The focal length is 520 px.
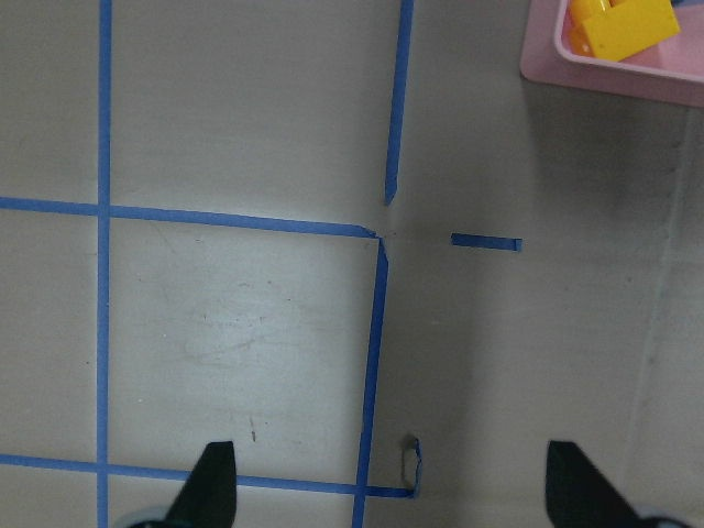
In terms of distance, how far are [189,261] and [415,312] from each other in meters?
0.200

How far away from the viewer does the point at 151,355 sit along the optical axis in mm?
459

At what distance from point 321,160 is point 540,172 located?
18.1 centimetres

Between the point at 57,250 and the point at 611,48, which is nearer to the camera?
the point at 611,48

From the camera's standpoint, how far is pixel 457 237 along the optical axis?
436 millimetres

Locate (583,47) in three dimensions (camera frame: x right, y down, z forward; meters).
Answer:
(0.170, -0.165, 0.393)

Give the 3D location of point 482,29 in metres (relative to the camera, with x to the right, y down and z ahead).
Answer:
(0.094, -0.182, 0.400)

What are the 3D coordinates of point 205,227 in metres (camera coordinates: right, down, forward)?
(-0.132, -0.030, 0.435)

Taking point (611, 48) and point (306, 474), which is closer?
point (611, 48)

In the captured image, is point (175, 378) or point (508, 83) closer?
point (508, 83)

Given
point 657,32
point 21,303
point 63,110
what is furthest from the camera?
point 21,303

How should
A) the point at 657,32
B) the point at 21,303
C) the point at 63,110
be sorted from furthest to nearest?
the point at 21,303 → the point at 63,110 → the point at 657,32

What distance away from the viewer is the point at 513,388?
0.468 meters

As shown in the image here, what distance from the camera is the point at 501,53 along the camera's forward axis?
40.3 cm

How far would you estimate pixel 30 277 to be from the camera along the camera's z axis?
44.5 cm

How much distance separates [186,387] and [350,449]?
0.525ft

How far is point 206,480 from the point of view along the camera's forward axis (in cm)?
11.9

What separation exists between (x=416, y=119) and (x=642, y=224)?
0.211 meters

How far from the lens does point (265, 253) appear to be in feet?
1.440

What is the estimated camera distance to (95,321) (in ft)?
1.485

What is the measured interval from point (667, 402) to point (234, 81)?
472 mm

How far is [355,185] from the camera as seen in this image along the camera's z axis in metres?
0.428

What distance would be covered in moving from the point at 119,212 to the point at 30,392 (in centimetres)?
19.1
